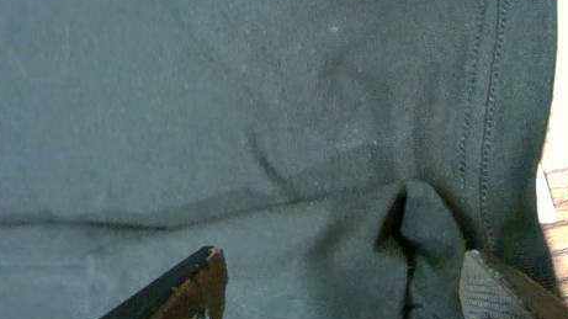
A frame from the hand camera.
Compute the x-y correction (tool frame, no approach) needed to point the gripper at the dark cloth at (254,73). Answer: Approximately 4.3 centimeters left and 1.3 centimeters up.
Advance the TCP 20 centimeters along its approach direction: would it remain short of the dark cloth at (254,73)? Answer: no
